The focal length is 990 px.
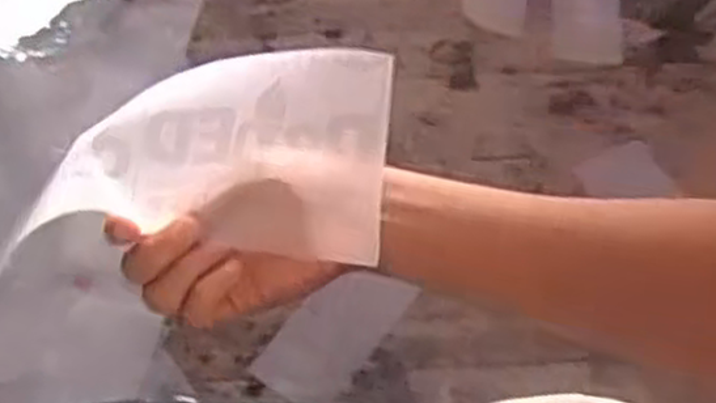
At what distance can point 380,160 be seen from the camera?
0.543 meters

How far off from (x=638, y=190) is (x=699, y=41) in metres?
0.276

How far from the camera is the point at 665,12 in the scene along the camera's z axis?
60.59 inches

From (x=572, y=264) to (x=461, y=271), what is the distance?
6.4 cm

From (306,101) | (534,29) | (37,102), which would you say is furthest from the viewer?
(534,29)

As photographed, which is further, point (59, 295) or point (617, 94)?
point (617, 94)

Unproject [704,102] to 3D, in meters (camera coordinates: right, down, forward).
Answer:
(0.500, -0.143, 1.449)

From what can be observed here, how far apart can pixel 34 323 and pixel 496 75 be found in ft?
2.390

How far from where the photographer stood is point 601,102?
4.737 feet

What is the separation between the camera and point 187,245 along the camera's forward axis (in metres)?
0.524

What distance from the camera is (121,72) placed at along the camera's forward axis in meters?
1.447

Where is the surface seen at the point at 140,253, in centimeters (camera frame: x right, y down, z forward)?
(-11.6, 2.8, 52.6)

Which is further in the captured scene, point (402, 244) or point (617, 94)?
point (617, 94)

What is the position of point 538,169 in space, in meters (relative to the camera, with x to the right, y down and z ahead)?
(0.254, -0.045, 1.402)

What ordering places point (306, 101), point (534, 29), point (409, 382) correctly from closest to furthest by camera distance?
1. point (306, 101)
2. point (409, 382)
3. point (534, 29)

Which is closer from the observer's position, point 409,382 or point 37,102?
point 409,382

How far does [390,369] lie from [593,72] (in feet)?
1.839

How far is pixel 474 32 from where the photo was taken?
58.49 inches

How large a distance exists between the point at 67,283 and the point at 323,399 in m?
0.353

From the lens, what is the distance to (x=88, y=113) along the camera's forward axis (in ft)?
4.604

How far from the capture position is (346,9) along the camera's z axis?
1.563 m

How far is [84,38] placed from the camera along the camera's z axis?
1.472 meters

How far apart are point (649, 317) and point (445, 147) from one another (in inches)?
35.42
